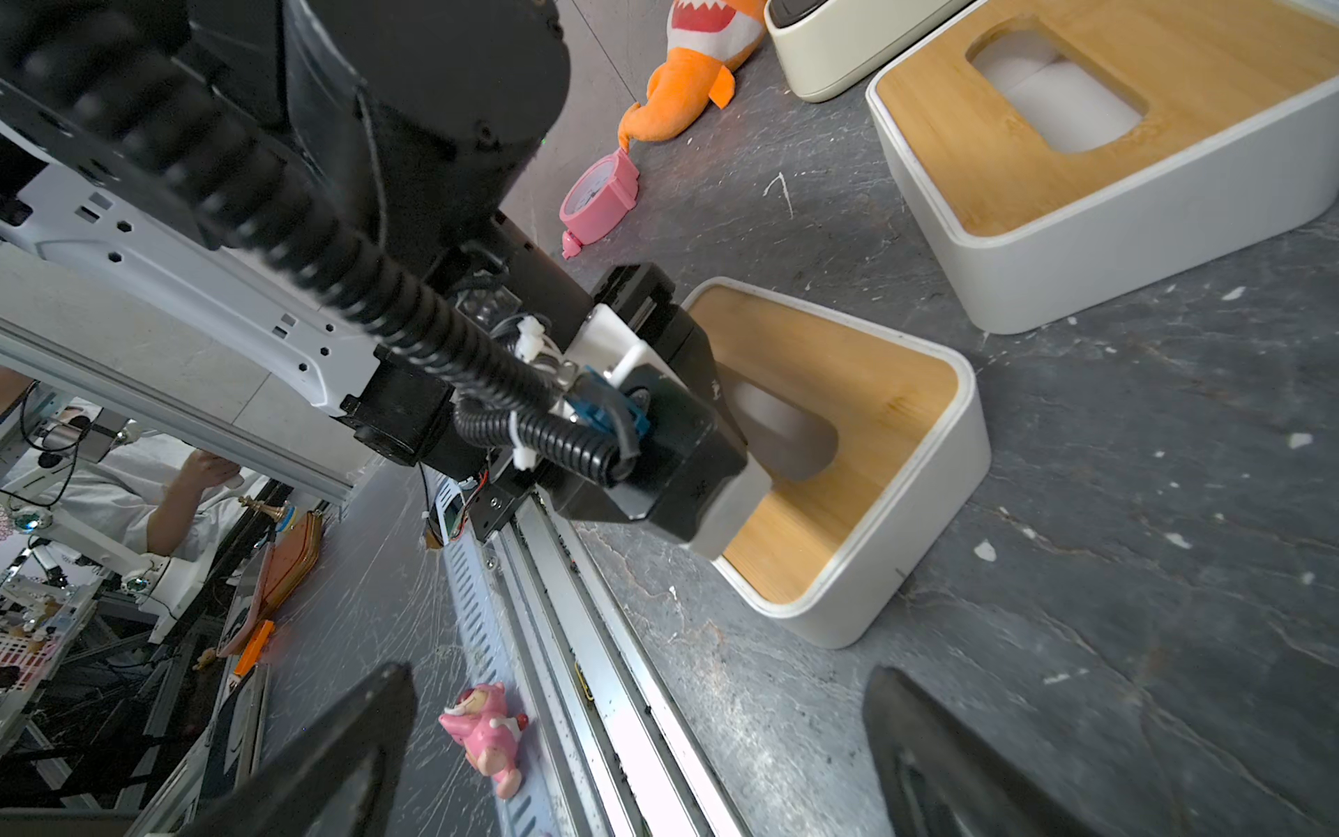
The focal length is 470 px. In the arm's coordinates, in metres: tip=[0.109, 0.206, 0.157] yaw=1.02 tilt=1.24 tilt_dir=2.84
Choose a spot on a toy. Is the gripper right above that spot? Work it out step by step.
Toy: at (476, 722)
Going straight down, the gripper lands at: (869, 764)
Offset right in the image ≈ -0.212 m
Offset up in the image ≈ 0.027 m
Image right, in the arm's axes = (cos(yaw), sin(yaw)) = (cos(1.02), sin(1.02)) = (0.523, 0.852)
Image up, in the arm's axes = (-sin(yaw), cos(yaw)) = (-0.852, 0.523)
Move = offset right * image right + offset up * image up = -0.212 * (0.523, 0.852) + 0.027 * (-0.852, 0.523) = (-0.134, -0.167) m
New position = tip + move = (0.109, 0.206) + (-0.134, -0.167) = (-0.025, 0.039) m
Distance to move = sqrt((-0.134)^2 + (-0.167)^2) = 0.214 m
Lined up (within 0.02 m)? 0.214 >= 0.02, so no
